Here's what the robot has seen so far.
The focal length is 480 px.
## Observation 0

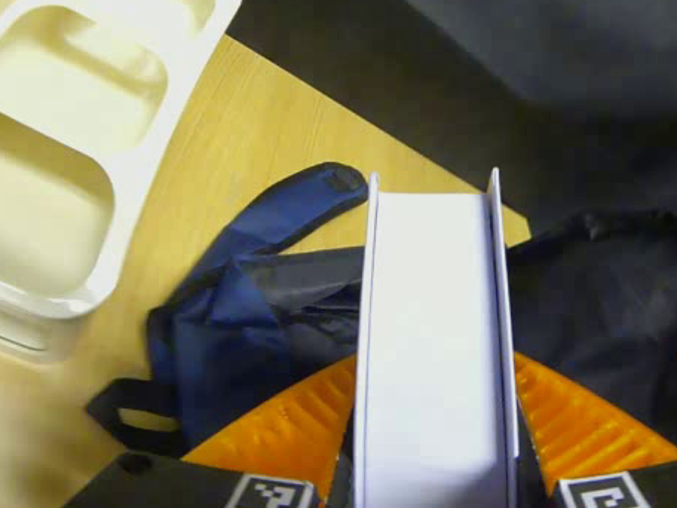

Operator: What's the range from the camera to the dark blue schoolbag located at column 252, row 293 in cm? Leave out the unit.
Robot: 32
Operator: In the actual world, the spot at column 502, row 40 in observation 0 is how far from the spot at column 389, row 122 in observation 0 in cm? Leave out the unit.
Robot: 20
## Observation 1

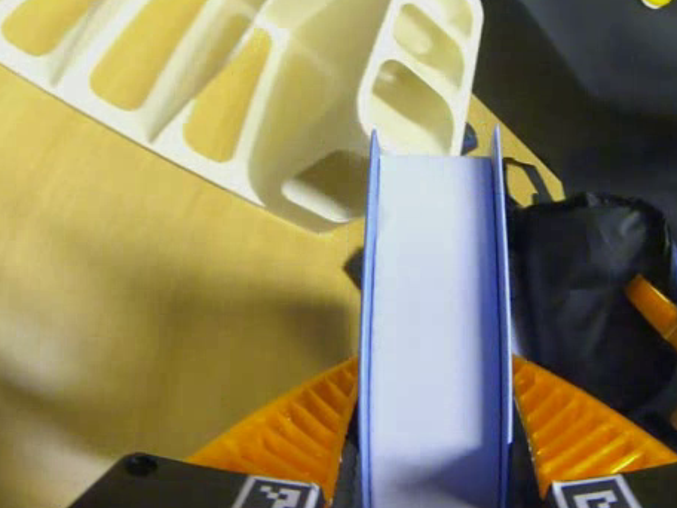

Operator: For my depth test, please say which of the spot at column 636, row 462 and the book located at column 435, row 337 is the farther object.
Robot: book located at column 435, row 337
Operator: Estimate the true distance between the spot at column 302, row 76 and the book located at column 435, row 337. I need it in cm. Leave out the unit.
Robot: 34
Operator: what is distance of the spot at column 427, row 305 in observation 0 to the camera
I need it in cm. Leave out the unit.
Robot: 12
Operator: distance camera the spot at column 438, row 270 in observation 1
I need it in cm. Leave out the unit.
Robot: 12
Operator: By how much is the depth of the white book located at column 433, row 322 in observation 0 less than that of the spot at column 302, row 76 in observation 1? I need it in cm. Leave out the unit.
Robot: 27
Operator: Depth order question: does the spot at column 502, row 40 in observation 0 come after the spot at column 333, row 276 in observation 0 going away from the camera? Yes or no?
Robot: yes
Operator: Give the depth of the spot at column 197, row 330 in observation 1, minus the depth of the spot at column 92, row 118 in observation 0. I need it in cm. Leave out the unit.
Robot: 11
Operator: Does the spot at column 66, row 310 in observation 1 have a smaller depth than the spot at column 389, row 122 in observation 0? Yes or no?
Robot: yes
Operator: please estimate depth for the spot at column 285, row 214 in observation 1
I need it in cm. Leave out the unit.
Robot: 39
